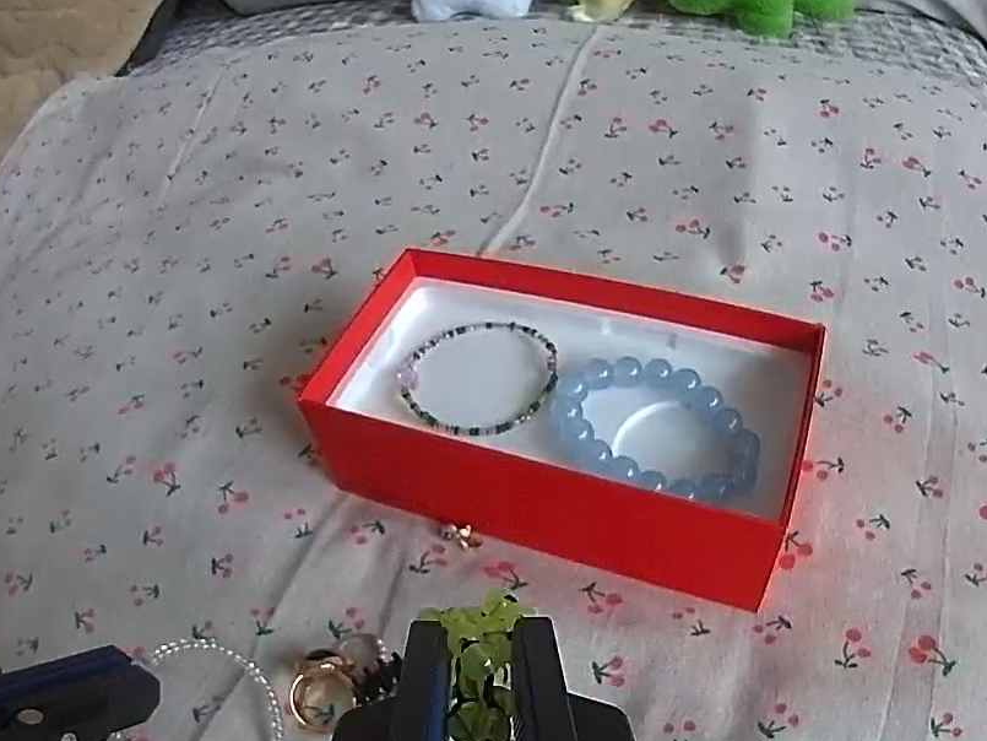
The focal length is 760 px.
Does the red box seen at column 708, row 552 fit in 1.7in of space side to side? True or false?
False.

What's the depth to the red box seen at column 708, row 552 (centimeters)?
23.4

